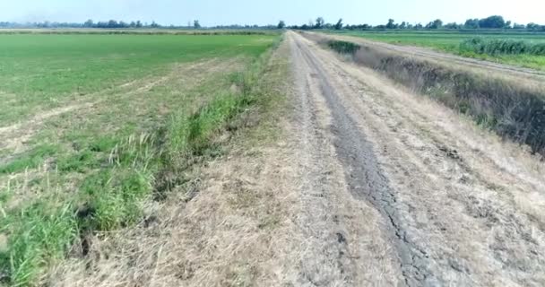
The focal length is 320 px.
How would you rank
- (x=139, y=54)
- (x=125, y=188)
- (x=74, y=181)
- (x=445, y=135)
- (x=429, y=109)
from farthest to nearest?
1. (x=139, y=54)
2. (x=429, y=109)
3. (x=445, y=135)
4. (x=74, y=181)
5. (x=125, y=188)

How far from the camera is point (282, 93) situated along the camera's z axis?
587 inches

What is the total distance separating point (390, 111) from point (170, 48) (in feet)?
163

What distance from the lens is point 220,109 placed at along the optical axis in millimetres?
11148

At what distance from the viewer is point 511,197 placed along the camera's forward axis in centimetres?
537

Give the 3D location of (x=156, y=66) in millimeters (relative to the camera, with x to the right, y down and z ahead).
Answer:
(-10692, -7059, 29406)

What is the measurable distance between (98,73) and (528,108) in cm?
2539

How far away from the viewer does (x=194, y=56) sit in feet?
136

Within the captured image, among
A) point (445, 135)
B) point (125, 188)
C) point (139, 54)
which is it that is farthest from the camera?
point (139, 54)

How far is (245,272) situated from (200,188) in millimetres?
2332

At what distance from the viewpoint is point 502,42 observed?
40.3 m

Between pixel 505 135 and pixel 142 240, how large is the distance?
10203 mm

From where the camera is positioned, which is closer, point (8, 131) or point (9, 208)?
point (9, 208)

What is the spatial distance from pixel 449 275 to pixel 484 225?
1.47 meters

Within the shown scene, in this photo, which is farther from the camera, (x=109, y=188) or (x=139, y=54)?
(x=139, y=54)

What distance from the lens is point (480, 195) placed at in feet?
17.8

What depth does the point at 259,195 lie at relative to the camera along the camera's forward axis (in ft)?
17.7

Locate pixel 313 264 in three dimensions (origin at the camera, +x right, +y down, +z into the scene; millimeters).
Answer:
(481, 1421, 3762)

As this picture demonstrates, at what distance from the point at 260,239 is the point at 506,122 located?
9.96 meters

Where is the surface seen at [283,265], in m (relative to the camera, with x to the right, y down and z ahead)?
(0.13, 1.41, 3.70)

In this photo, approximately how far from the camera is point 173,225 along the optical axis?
4.43m

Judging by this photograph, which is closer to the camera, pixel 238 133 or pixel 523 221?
pixel 523 221

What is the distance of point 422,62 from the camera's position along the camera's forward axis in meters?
21.0
